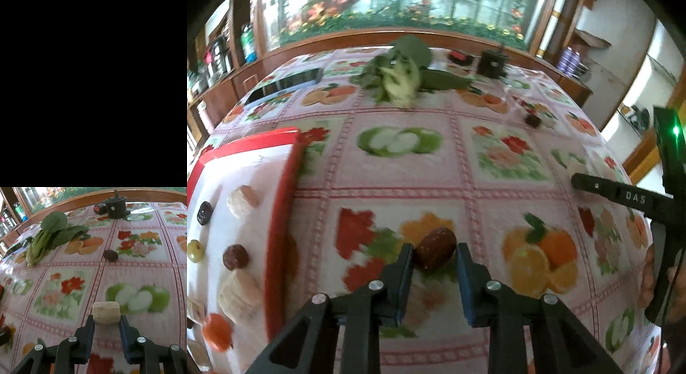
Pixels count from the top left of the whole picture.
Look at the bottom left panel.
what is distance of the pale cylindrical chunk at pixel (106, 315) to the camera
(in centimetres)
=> 11.2 centimetres
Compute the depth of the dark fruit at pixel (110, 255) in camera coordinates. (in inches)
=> 6.9 inches
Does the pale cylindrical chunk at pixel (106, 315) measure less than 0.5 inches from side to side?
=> no
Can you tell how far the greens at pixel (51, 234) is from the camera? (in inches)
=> 10.3 inches
